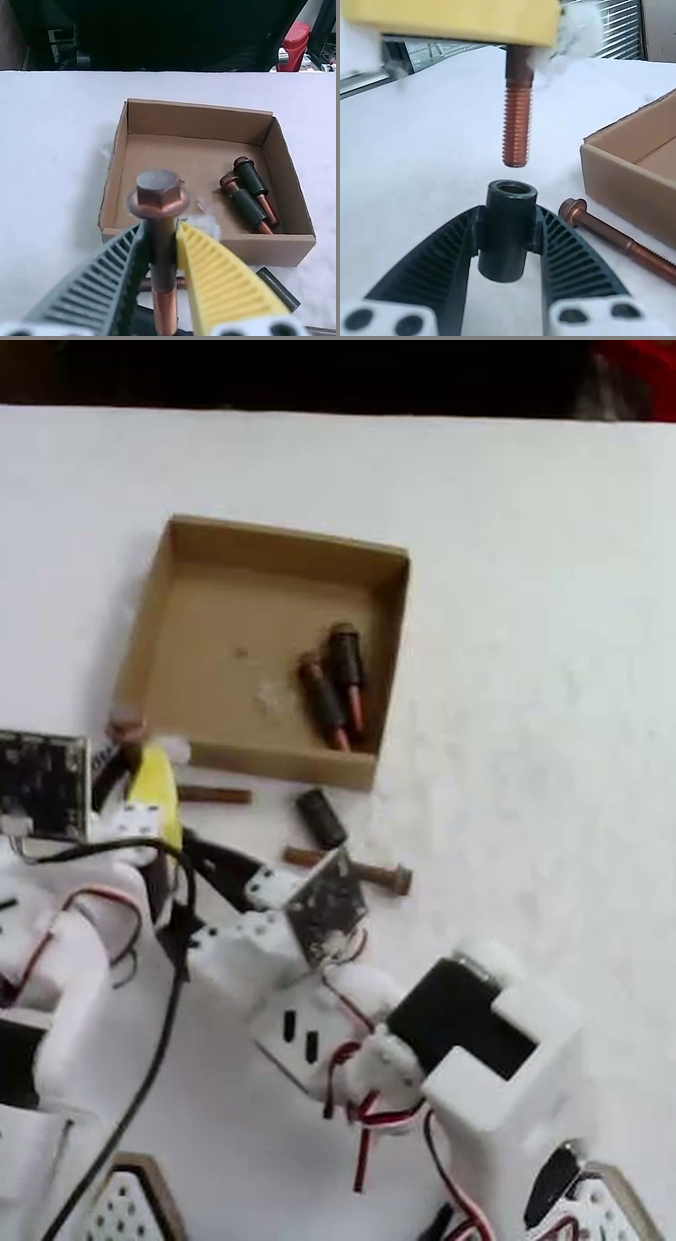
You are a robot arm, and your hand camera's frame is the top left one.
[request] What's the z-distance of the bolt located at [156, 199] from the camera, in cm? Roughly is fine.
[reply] 11 cm
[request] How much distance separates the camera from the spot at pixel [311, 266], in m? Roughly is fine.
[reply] 0.26 m
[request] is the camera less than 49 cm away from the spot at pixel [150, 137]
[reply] yes
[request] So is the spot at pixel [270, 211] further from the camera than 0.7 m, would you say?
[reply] no
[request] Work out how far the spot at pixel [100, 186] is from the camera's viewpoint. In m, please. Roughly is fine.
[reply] 0.30 m
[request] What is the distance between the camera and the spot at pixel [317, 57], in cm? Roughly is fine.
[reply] 203 cm
